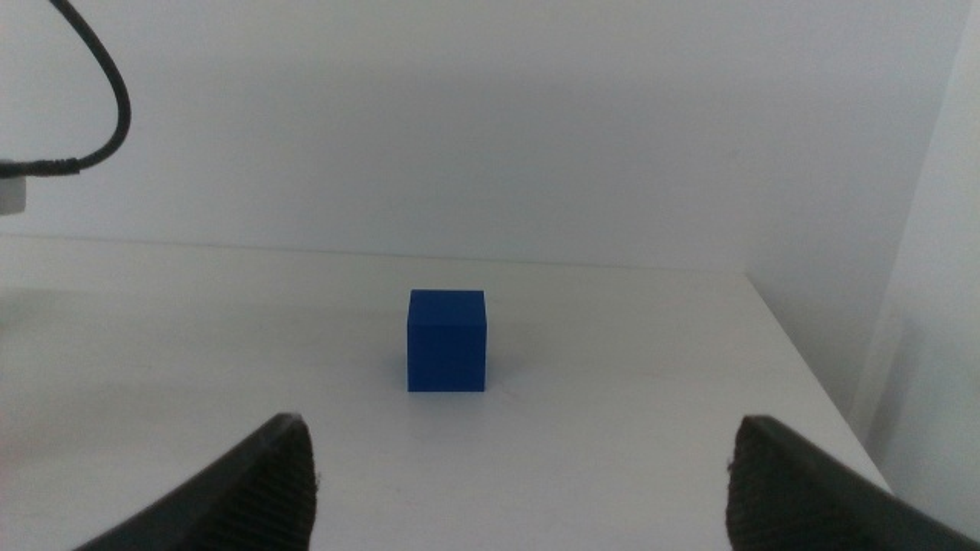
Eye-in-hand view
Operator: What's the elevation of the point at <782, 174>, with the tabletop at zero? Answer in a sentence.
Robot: The point at <782, 174> is 10.1 centimetres above the tabletop.
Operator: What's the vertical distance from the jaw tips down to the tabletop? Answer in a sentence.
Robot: The tool tip's height over the tabletop is 17.4 centimetres.
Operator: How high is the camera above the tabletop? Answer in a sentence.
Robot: The lens's height over the tabletop is 25.1 centimetres.
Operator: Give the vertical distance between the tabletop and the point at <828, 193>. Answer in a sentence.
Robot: Relative to the tabletop, the height of the point at <828, 193> is 8.6 centimetres.
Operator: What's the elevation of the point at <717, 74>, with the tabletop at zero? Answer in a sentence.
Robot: Measured up from the tabletop, the point at <717, 74> is at 18.3 centimetres.
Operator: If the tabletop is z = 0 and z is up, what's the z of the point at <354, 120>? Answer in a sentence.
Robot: Relative to the tabletop, the height of the point at <354, 120> is 12.9 centimetres.
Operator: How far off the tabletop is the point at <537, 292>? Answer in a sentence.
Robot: Measured up from the tabletop, the point at <537, 292> is at 0.0 centimetres.
